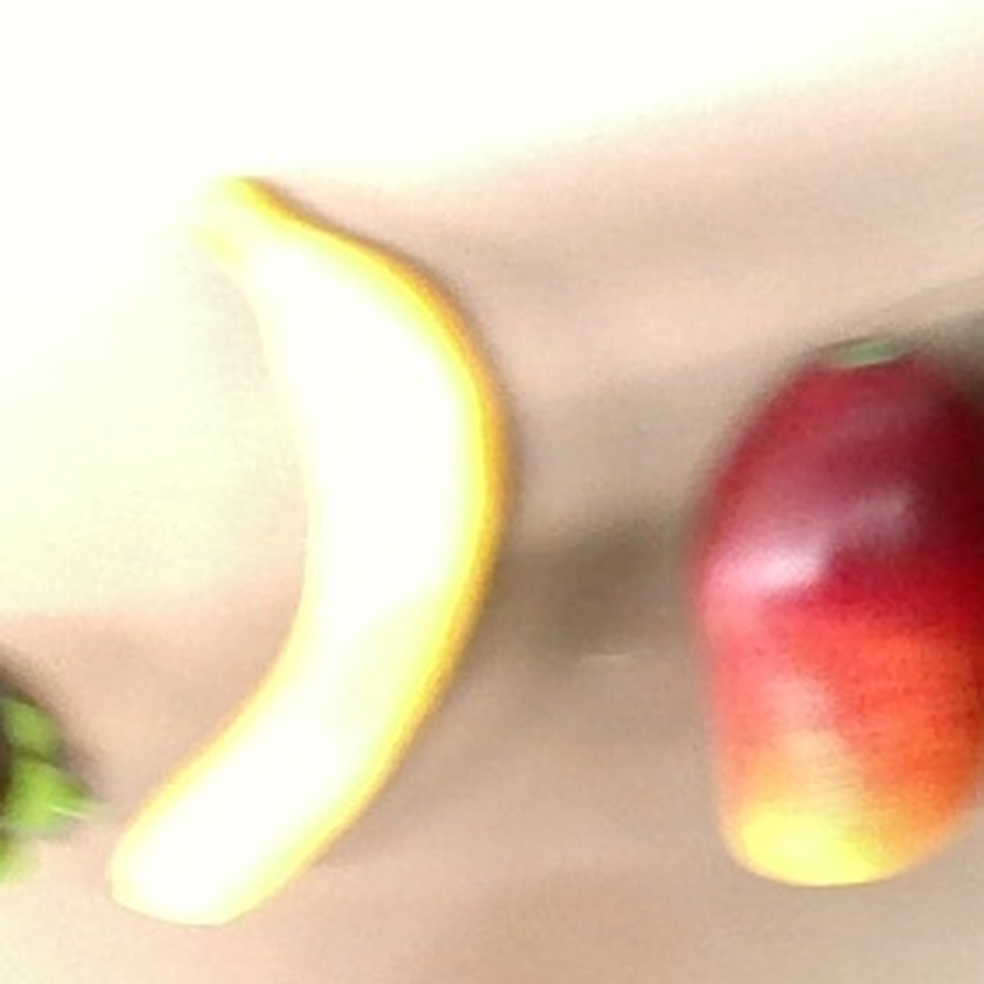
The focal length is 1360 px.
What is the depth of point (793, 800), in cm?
28.5
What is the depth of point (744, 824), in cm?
30.0
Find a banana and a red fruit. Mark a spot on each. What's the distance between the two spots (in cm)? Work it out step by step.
Banana: at (379, 369), depth ≈ 29.0 cm
Red fruit: at (852, 597), depth ≈ 25.7 cm
Difference across the image ≈ 10.2 cm
Depth difference = 29.0 − 25.7 = 3.3 cm
Total distance = √(difference across the image² + depth difference²) = √(10.2² + 3.3²) = 10.7 cm
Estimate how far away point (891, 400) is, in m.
0.254
